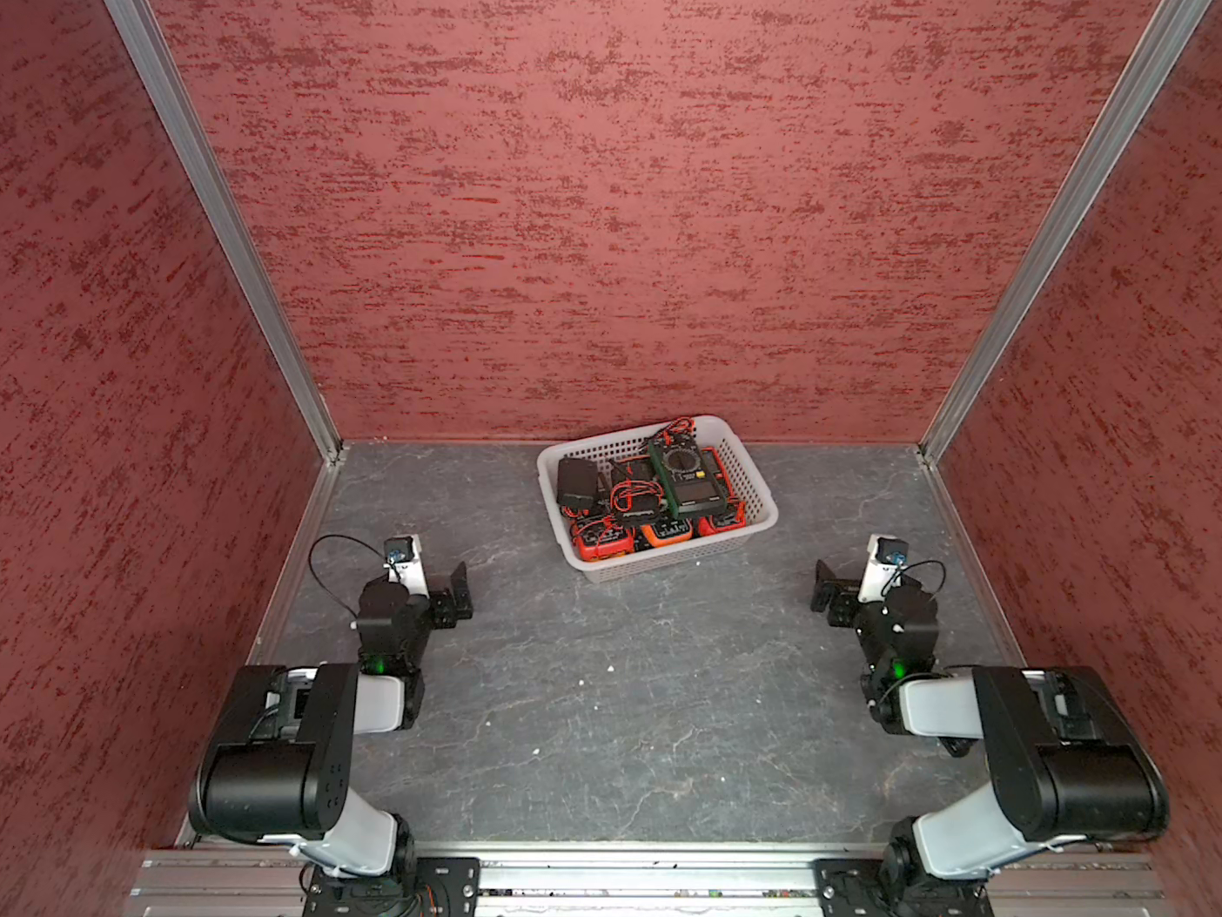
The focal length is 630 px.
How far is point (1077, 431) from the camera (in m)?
0.898
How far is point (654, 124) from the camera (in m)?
0.815
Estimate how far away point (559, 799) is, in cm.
82.6
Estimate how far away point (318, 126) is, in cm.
82.6
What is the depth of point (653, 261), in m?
0.966
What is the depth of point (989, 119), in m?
0.817
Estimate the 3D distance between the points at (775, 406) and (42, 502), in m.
1.073
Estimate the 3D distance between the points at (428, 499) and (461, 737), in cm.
44.1
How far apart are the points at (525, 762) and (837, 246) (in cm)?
87.4
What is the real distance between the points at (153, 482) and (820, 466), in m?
1.070
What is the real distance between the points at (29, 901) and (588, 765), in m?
0.593
